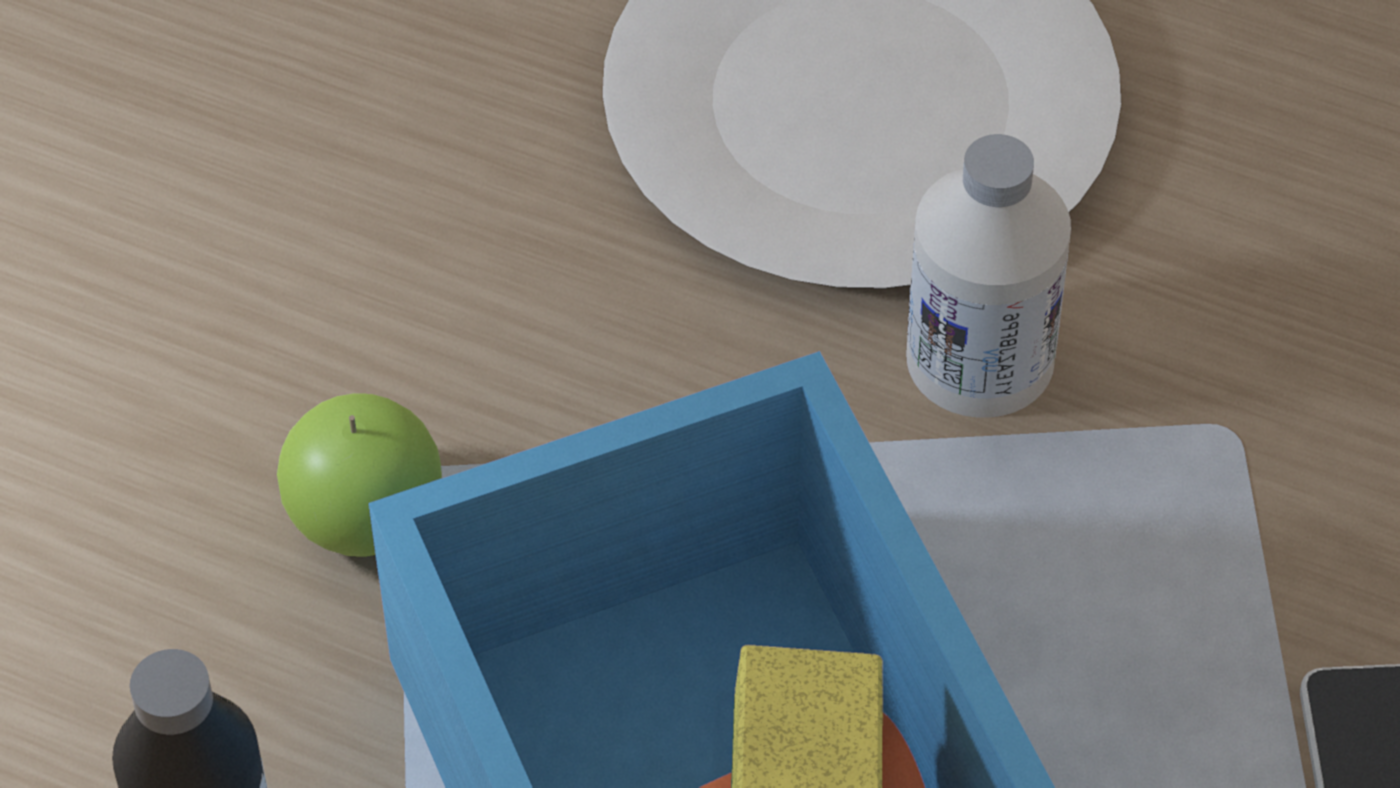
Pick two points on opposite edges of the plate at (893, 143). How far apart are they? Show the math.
Real size ≈ 23.5 cm
Edges: (615, 143), (1111, 143)
Size in pixels = 1111 − 615 = 496 px
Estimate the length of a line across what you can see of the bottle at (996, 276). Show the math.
Real size ≈ 6.6 cm
Edges: (912, 267), (1063, 284)
Size in pixels = √((1063 − 912)² + (284 − 267)²) = 152 px
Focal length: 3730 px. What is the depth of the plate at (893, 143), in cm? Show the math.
Depth = focal length × real size ÷ size in pixels = 3730 × 23.5 ÷ 496 = 176.7 cm
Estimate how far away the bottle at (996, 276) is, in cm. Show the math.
Depth = focal length × real size ÷ size in pixels = 3730 × 6.6 ÷ 152 = 162.0 cm
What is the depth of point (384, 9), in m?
1.836
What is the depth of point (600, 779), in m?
1.576
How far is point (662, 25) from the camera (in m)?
1.812
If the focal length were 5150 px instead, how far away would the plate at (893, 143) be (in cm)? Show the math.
Depth = focal length × real size ÷ size in pixels = 5150 × 23.5 ÷ 496 = 244.0 cm
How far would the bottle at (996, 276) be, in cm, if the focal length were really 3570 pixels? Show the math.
Depth = focal length × real size ÷ size in pixels = 3570 × 6.6 ÷ 152 = 155.0 cm
